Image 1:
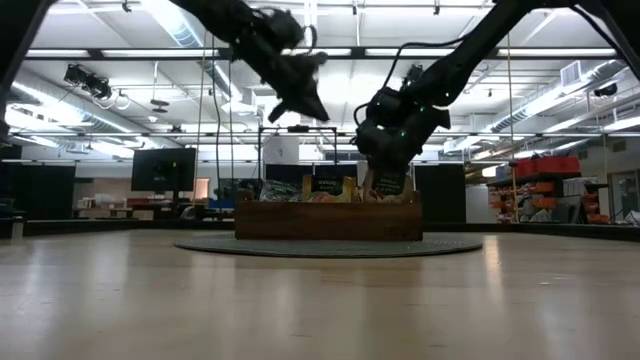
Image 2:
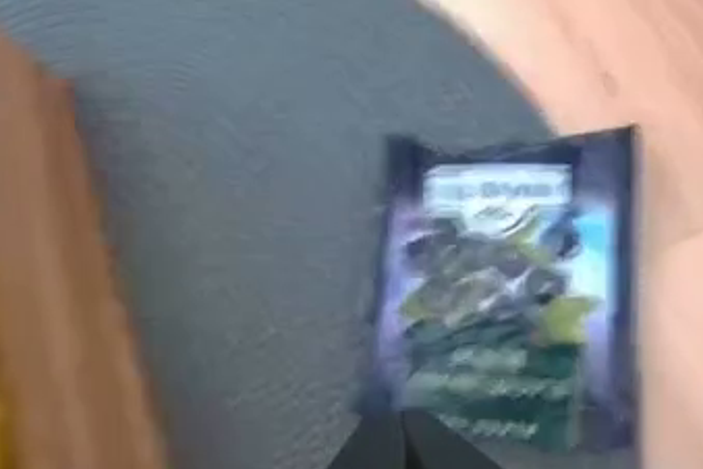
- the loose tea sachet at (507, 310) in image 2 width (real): 6.1 centimetres
